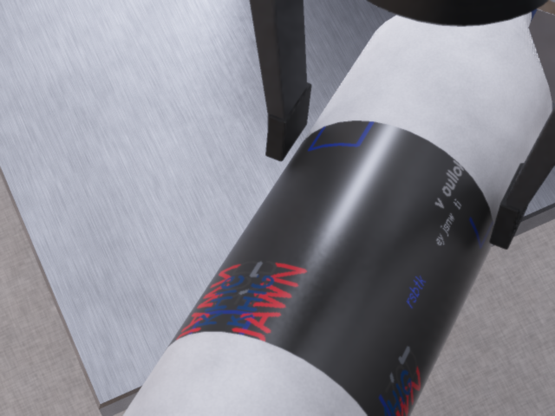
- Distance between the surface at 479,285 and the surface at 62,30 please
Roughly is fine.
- 719 mm.
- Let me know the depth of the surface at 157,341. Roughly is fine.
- 787 mm.
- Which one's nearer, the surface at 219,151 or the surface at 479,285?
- The surface at 219,151.
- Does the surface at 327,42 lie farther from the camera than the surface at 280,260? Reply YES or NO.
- YES.
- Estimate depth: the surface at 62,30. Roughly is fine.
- 862 mm.
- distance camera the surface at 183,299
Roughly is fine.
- 796 mm.
